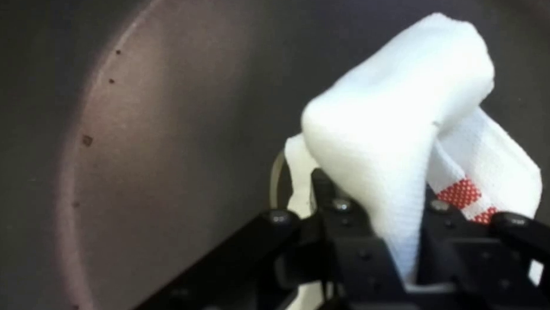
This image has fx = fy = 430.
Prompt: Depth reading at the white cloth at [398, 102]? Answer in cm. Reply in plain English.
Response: Estimated at 12.9 cm.

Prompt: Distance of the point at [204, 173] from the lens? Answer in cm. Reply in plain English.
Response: I'd say 18.9 cm.

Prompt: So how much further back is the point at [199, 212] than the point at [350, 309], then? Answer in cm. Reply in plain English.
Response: Close to 11.0 cm.

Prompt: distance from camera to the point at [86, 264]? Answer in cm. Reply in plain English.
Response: The camera is 19.3 cm from the point at [86, 264].

